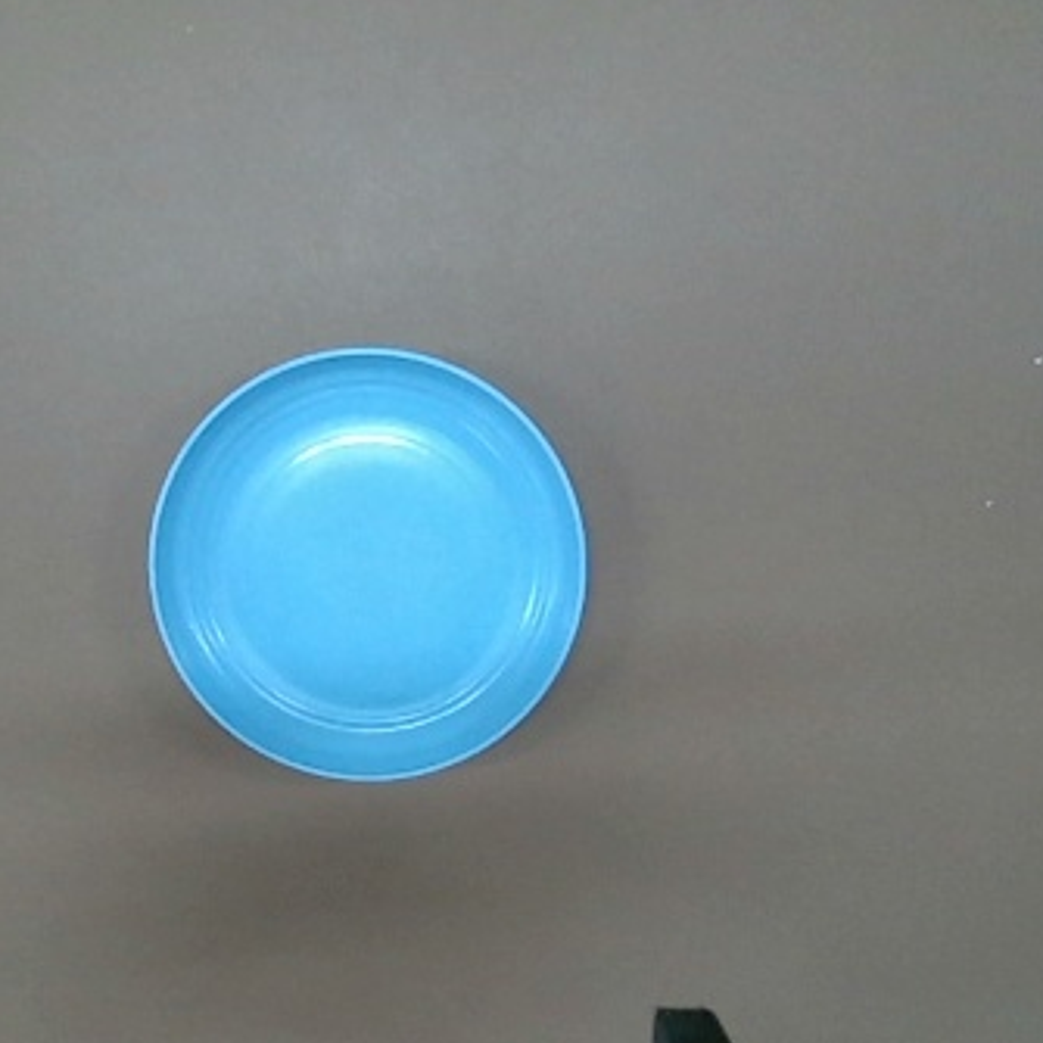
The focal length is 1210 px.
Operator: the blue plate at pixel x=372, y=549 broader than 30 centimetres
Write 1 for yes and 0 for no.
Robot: 0
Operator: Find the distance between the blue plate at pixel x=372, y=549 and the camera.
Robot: The depth is 22.0 inches.
